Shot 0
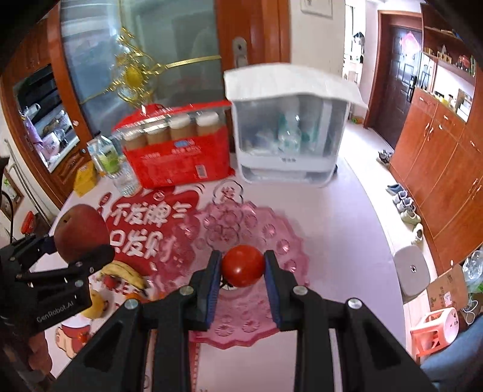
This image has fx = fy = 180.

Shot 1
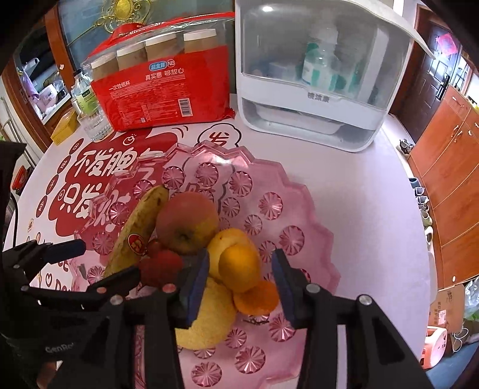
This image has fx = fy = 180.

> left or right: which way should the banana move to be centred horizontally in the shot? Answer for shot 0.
Right.
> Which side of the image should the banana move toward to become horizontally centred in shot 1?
Right.
